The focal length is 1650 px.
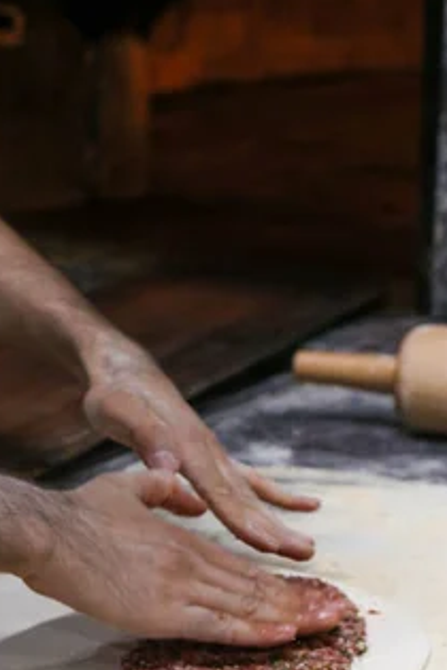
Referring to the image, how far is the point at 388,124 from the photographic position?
6.12 metres

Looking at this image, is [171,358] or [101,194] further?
[101,194]

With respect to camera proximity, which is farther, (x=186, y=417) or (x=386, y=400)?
(x=386, y=400)

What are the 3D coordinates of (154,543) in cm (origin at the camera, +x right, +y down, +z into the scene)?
(-7, 22, 170)

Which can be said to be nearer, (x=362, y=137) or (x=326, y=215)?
(x=326, y=215)

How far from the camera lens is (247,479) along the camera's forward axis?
2.06 meters

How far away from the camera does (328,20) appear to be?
7.17 meters

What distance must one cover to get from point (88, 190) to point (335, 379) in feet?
7.70

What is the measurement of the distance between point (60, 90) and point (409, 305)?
1.40m

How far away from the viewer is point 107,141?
483cm

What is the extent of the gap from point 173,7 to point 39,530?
142 inches

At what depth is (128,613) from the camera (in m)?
1.64

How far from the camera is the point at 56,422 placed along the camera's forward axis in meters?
2.54

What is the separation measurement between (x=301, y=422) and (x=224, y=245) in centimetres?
149

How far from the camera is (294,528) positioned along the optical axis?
7.15 feet

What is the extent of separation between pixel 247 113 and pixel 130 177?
1315 mm

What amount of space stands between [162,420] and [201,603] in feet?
1.25

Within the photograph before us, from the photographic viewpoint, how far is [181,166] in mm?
5270

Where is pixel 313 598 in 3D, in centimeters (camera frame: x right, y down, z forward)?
(10, 29, 179)

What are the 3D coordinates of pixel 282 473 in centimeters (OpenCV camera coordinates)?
(9, 20, 242)

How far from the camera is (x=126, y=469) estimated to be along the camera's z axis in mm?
2400

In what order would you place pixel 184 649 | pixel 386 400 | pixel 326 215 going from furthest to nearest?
1. pixel 326 215
2. pixel 386 400
3. pixel 184 649

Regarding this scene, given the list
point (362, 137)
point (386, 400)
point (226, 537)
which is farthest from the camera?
point (362, 137)
